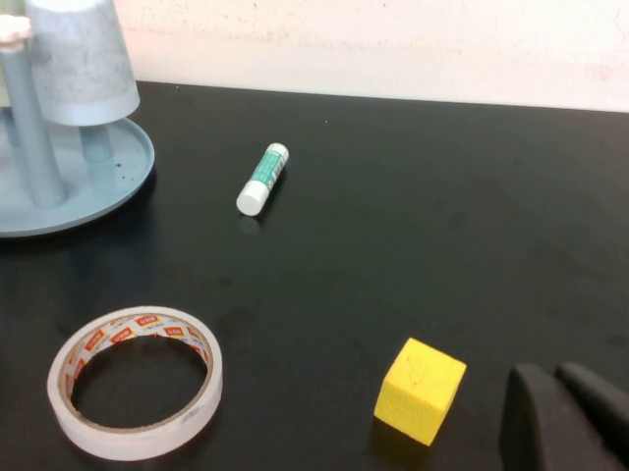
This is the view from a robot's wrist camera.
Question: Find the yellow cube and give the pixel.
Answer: (420, 392)

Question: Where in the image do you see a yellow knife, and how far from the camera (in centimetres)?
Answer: The camera can't see the yellow knife from here.

